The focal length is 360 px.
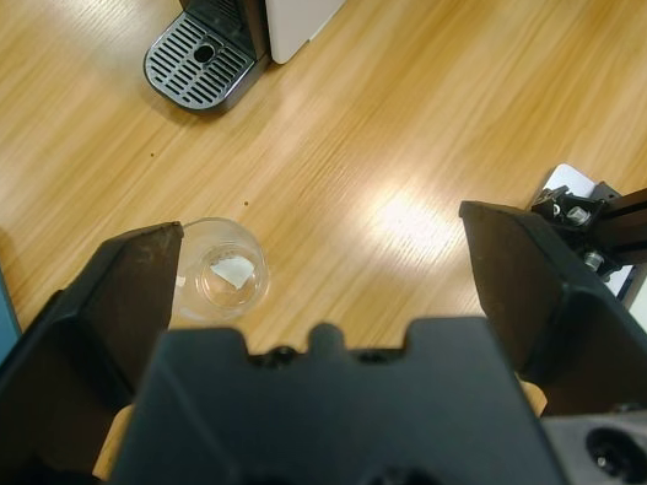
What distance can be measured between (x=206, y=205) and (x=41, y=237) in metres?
0.148

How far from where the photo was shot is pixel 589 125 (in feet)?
1.242

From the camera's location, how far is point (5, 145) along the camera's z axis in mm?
330

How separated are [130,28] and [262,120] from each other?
16.1cm

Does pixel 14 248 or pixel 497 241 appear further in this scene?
pixel 14 248

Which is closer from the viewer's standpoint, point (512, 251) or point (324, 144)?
point (512, 251)

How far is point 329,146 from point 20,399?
323 mm

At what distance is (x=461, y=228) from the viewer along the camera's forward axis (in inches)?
13.78

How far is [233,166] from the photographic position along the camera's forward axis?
34.4 centimetres

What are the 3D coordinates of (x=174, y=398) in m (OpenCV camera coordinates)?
(-0.020, 0.021, 0.048)

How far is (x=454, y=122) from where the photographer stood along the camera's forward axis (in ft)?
1.208

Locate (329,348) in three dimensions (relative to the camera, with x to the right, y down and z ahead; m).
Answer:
(0.001, 0.016, 0.054)

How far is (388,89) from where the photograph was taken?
1.211 ft

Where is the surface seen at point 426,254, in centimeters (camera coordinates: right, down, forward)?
(9.7, 1.2, 34.3)

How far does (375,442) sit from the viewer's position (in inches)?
1.66

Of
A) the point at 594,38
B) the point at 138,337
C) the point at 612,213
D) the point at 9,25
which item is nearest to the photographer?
the point at 138,337

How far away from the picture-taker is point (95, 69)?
1.144 ft

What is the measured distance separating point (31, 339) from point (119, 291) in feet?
0.069

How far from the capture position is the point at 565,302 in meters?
0.075

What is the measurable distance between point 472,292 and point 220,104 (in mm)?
288

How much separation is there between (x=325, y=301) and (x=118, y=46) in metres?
0.319

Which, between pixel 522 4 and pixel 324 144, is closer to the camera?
pixel 324 144

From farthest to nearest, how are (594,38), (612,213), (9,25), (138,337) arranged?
(594,38) → (9,25) → (612,213) → (138,337)
